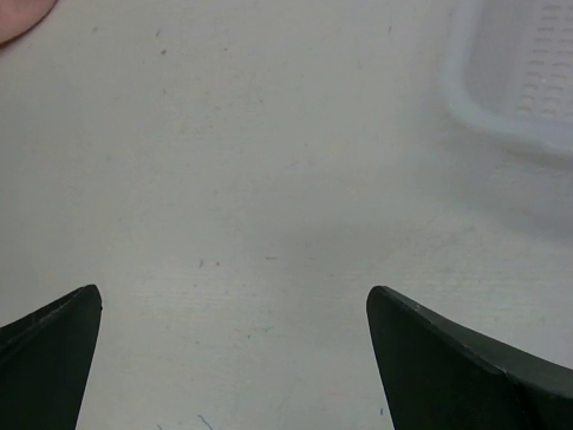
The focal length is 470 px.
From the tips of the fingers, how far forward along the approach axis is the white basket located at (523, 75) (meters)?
0.232m more.

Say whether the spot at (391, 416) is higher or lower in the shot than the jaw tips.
In the shot, the spot at (391, 416) appears lower than the jaw tips.

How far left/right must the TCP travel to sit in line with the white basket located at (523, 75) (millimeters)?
Should be 214mm right.

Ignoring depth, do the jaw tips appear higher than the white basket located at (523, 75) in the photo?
No.

